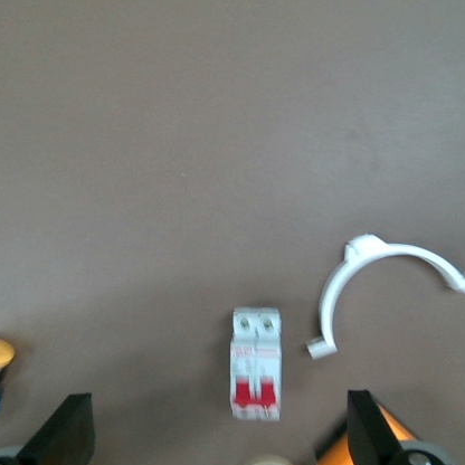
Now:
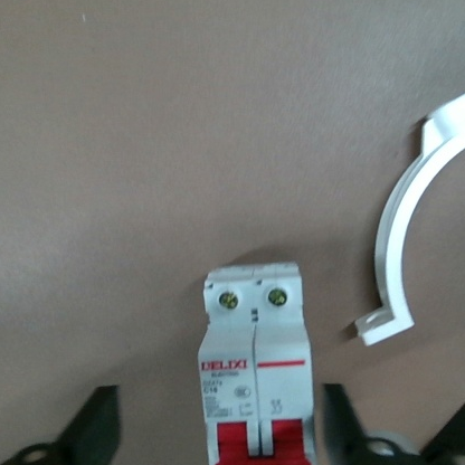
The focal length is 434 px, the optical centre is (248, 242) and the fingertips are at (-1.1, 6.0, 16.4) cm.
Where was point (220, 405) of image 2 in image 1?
[238, 367]
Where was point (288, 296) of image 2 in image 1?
[273, 324]
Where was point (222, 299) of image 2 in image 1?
[241, 321]
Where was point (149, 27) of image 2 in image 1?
[215, 182]
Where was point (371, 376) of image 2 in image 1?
[313, 374]
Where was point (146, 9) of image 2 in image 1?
[215, 174]
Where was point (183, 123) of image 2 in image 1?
[228, 230]
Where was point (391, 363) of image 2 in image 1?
[324, 369]
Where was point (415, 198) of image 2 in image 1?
[339, 283]
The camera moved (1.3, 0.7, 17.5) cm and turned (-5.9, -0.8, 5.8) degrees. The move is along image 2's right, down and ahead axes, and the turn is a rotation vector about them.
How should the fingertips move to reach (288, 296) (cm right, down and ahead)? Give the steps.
In image 1: (273, 324)
Lens distortion: small, but the shift is too small to rely on once the turn is undone
Depth by eye ≈ 15.1 cm
Right of the camera = (x − centre x) × depth ÷ focal length = (288 − 248) × 15.1 ÷ 434 = 1.4 cm
Down from the camera = (y − centre y) × depth ÷ focal length = (296 − 242) × 15.1 ÷ 434 = 1.9 cm
From the fingertips = (right, down, depth) − fingertips = (1.4, 1.9, 15.1) − (-1.1, 6.0, 16.4) = (2.5, -4.1, -1.3) cm
Between the fingers? no
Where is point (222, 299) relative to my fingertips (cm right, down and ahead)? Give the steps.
In image 1: (241, 321)
Lens distortion: small
Corrected for the turn = (241, 321) rotated by (5.9, 0.8, -5.8) degrees = (253, 276)
Disparity in x = 253 − 222 = 31 px
Pixels from centre = 253 − 248 = 5 px
Depth = (focal length × move right − pixels from centre × move ahead) ÷ disparity = (434 × 1.3 − 5 × 17.5) ÷ 31 = (564.2 − 87.5) ÷ 31 = 476.7 ÷ 31 = 15.4 cm
Right of the camera = (x − centre x) × depth ÷ focal length = (222 − 248) × 15.4 ÷ 434 = -0.9 cm
Down from the camera = (y − centre y) × depth ÷ focal length = (299 − 242) × 15.4 ÷ 434 = 2.0 cm
From the fingertips = (right, down, depth) − fingertips = (-0.9, 2.0, 15.4) − (-1.1, 6.0, 16.4) = (0.2, -4.0, -1.0) cm
Between the fingers? no
